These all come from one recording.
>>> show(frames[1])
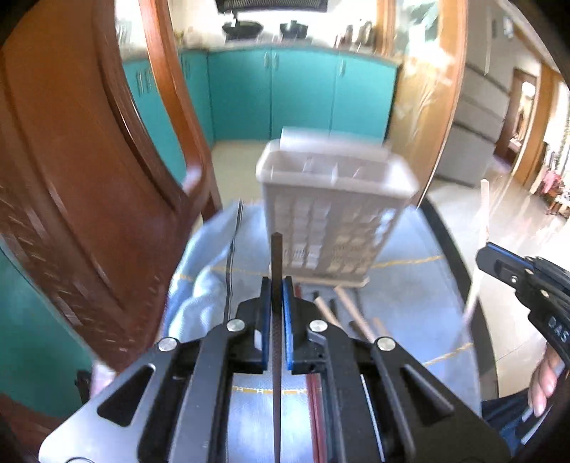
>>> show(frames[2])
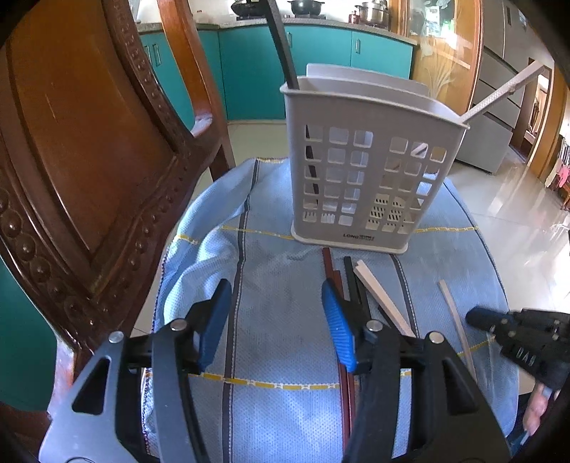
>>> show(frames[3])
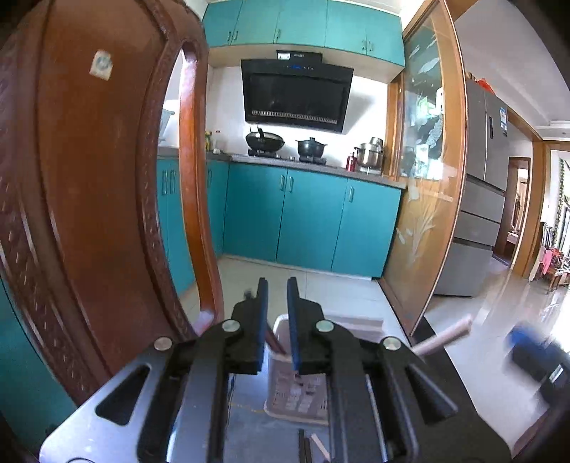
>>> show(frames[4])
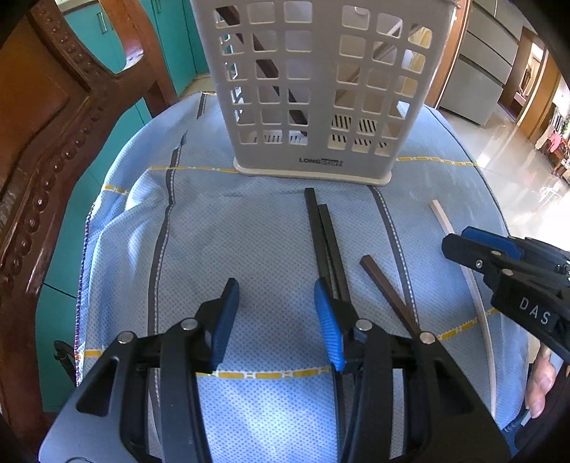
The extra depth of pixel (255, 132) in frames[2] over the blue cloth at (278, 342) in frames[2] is 1198 mm.
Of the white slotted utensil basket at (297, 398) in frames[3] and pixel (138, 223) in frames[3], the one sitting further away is the white slotted utensil basket at (297, 398) in frames[3].
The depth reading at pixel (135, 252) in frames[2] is 137 mm.
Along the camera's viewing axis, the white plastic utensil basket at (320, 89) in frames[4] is 103 mm out.
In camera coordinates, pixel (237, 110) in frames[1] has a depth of 1342 mm.
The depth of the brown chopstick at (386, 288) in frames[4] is 123 mm.
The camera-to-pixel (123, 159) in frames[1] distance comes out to 153 mm.
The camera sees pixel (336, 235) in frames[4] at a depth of 144 mm.
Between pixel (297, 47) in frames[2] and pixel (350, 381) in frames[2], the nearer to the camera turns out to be pixel (350, 381) in frames[2].
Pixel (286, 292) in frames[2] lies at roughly 234 mm from the camera.
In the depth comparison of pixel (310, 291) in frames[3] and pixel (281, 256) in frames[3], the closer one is pixel (310, 291) in frames[3].
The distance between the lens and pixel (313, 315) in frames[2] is 217 mm.
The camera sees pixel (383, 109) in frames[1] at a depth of 1233 mm.
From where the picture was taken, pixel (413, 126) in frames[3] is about 1262 mm away.
